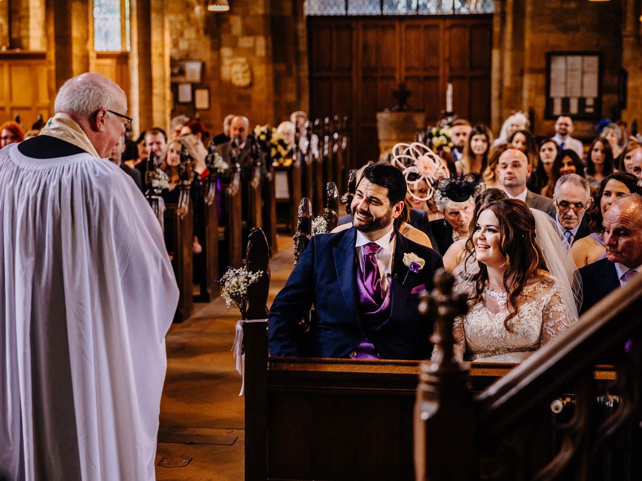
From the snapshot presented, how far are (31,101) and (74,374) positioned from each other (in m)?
14.7

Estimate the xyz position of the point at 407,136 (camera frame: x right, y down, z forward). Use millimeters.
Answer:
(1521, -1828, 13554)

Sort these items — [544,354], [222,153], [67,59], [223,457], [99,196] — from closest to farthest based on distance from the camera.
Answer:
[544,354] → [99,196] → [223,457] → [222,153] → [67,59]

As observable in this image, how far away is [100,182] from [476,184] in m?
2.58

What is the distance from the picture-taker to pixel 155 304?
2.73 metres

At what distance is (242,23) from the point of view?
1703 centimetres

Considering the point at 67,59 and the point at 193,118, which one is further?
the point at 193,118

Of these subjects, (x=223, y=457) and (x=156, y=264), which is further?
(x=223, y=457)

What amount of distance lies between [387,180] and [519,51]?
1548 centimetres

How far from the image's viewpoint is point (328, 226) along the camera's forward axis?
14.6 ft

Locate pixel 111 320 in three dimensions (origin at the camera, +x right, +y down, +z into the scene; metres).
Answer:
(-0.73, 0.28, 2.66)

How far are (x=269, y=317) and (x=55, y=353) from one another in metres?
0.86

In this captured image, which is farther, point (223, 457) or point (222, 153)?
point (222, 153)

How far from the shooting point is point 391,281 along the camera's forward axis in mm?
3182

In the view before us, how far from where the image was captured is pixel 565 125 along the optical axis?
9.26m

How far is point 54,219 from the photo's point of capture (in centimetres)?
261

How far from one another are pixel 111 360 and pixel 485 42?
17.2 m

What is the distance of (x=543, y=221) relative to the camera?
3.40 m

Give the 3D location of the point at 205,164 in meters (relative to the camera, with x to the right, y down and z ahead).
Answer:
(-1.26, -0.83, 8.41)

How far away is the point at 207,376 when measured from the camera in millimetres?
5004

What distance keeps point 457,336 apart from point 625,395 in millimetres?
1644

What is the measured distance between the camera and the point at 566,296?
309 cm

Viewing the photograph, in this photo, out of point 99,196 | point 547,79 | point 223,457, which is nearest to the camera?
point 99,196
